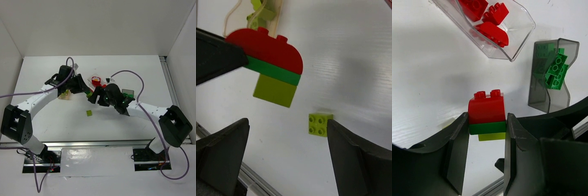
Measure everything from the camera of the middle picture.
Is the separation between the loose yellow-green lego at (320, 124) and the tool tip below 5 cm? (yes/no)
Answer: No
